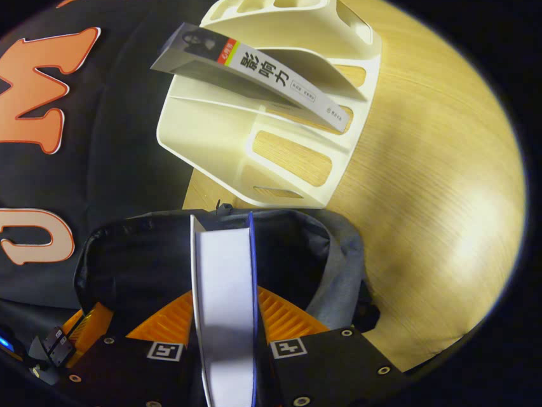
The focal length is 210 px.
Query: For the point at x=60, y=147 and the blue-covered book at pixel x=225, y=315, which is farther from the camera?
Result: The point at x=60, y=147
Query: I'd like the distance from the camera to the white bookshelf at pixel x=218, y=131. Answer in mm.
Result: 333 millimeters
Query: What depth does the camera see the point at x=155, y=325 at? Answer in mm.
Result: 76 millimeters
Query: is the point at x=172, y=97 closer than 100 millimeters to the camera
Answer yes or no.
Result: No
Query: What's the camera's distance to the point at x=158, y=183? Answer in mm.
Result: 513 millimeters
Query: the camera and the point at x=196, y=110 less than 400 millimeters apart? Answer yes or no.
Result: Yes
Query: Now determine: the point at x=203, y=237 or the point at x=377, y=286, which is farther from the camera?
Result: The point at x=377, y=286
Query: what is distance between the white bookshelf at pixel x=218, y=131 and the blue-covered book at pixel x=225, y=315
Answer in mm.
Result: 328 millimeters
